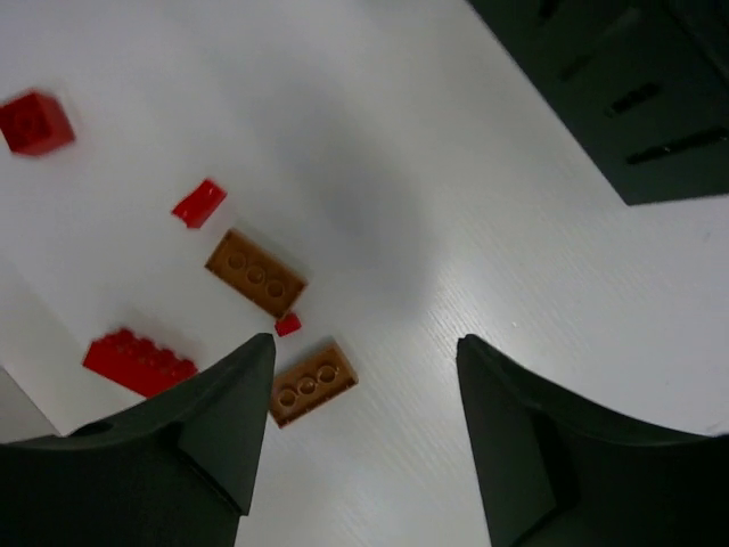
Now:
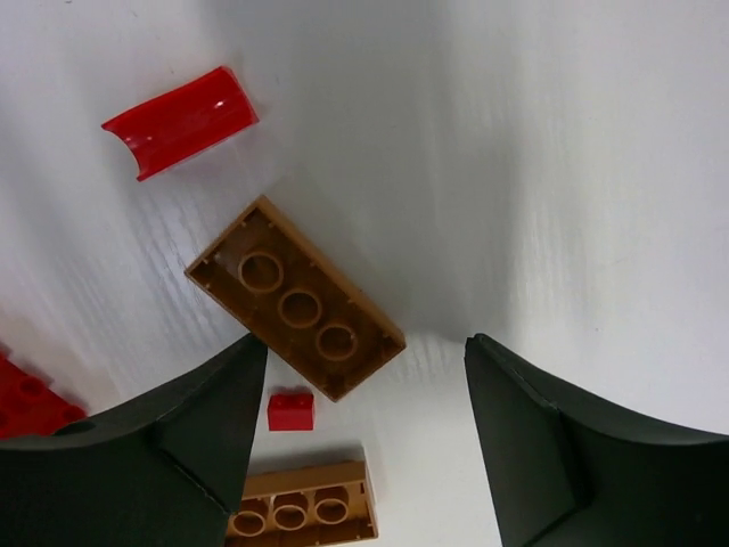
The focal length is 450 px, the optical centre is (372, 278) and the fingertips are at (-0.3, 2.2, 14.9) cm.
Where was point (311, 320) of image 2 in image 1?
[261, 281]
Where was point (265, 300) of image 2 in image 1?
[240, 274]
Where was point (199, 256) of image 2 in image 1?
[209, 258]
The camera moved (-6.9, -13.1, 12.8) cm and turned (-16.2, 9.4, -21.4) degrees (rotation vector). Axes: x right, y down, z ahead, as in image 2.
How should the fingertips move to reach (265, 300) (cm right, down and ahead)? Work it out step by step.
Match in image 1: (240, 274)
Lens distortion: small
With the camera's turn undone = (240, 274) rotated by (16.2, -9.4, 21.4) degrees = (183, 71)
Disparity in y = 71 − 300 = -229 px
Pixels from centre = 71 − 278 = -207 px
Depth = (focal length × move down − pixels from centre × move ahead) / disparity = (450 × (-13.1) − (-207) × 12.8) / (-229) = (-5895 − (-2649.6)) / (-229) = -3245.4 / (-229) = 14.2 cm
Right of the camera = (x − centre x) × depth / focal length = (265 − 372) × 14.2 / 450 = -3.4 cm
Down from the camera = (y − centre y) × depth / focal length = (300 − 278) × 14.2 / 450 = 0.7 cm
From the fingertips = (right, down, depth) − fingertips = (-3.4, 0.7, 14.2) − (-0.3, 2.2, 14.9) = (-3.1, -1.5, -0.7) cm
Would the fingertips close on that exact spot? maybe
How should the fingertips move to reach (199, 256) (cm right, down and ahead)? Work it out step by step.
Match in image 1: (209, 258)
Lens distortion: small
With the camera's turn undone = (209, 258) rotated by (16.2, -9.4, 21.4) degrees = (152, 36)
Disparity in y = 36 − 256 = -220 px
Pixels from centre = 36 − 278 = -242 px
Depth = (focal length × move down − pixels from centre × move ahead) / disparity = (450 × (-13.1) − (-242) × 12.8) / (-220) = (-5895 − (-3097.6)) / (-220) = -2797.4 / (-220) = 12.7 cm
Right of the camera = (x − centre x) × depth / focal length = (199 − 372) × 12.7 / 450 = -4.9 cm
Down from the camera = (y − centre y) × depth / focal length = (256 − 278) × 12.7 / 450 = -0.6 cm
From the fingertips = (right, down, depth) − fingertips = (-4.9, -0.6, 12.7) − (-0.3, 2.2, 14.9) = (-4.6, -2.8, -2.2) cm
Would the fingertips close on that exact spot? no
